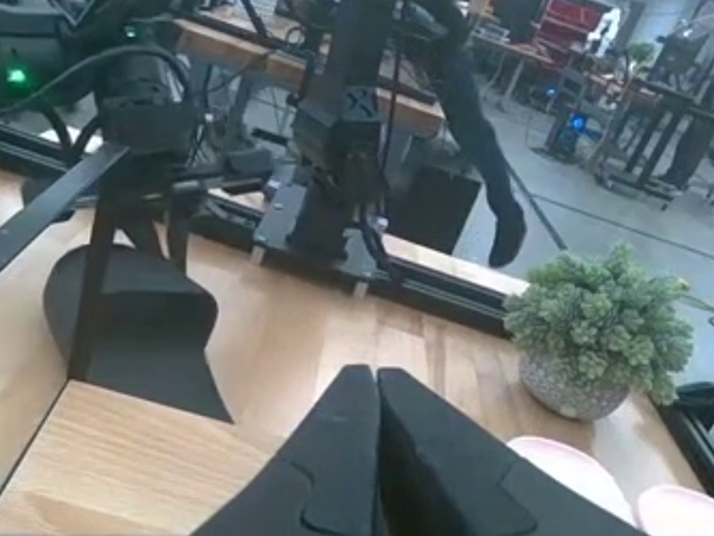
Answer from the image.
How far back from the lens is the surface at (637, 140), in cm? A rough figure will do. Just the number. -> 464
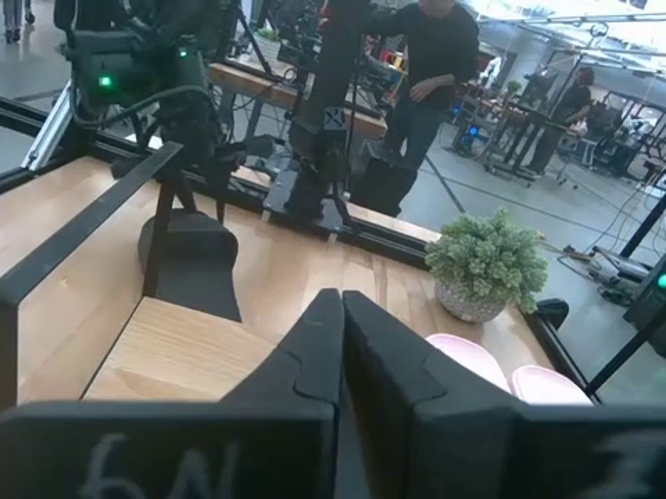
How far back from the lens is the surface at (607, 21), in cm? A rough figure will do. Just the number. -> 413
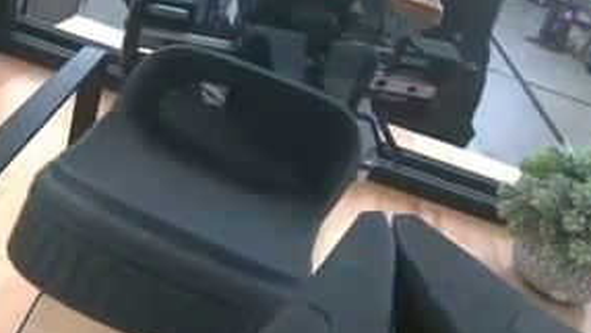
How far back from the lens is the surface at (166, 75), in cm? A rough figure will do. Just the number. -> 26
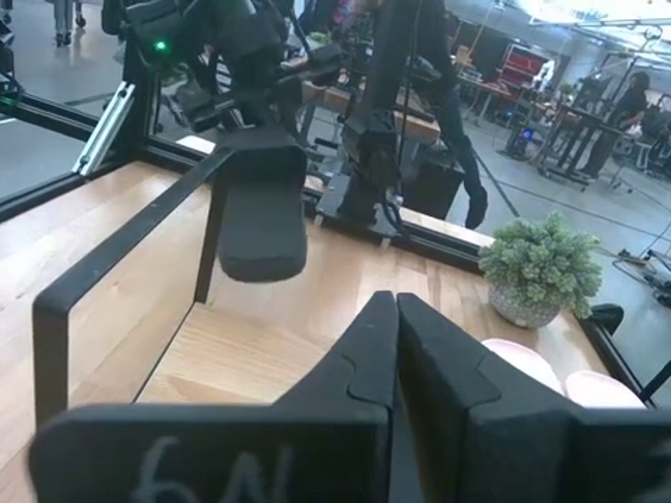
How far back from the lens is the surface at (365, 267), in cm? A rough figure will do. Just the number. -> 62
